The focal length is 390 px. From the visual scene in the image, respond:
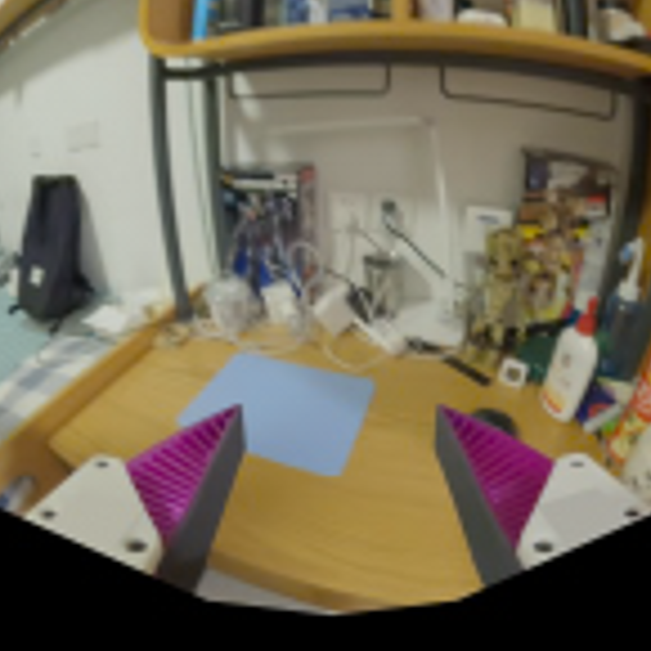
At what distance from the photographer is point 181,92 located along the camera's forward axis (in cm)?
76.5

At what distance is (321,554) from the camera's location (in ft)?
1.319

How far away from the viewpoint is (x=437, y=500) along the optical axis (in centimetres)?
45.4

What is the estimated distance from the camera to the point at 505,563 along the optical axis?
0.071 m

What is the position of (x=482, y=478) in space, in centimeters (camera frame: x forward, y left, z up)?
(10.8, -4.7, -4.9)

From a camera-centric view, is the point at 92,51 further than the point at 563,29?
Yes

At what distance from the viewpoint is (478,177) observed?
0.675 meters

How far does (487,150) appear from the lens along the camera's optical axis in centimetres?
64.3

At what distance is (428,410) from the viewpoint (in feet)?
1.960

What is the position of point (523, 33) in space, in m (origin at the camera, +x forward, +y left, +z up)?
(0.317, -0.234, 0.328)

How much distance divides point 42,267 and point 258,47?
1.090m

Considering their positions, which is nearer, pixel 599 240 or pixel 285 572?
pixel 285 572

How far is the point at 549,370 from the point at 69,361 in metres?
0.973

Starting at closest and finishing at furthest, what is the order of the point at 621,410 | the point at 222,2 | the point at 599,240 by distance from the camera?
the point at 222,2, the point at 621,410, the point at 599,240

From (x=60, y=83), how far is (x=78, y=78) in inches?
4.62

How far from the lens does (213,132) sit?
2.485 feet

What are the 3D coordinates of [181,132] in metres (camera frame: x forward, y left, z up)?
(0.820, 0.353, 0.453)

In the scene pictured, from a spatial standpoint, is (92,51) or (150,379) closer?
(150,379)

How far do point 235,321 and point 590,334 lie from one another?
2.118 feet

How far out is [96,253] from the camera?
3.838 ft

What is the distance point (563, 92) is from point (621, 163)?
185 millimetres

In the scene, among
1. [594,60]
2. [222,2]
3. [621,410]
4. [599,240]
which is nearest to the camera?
[594,60]

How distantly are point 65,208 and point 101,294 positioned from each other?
334mm
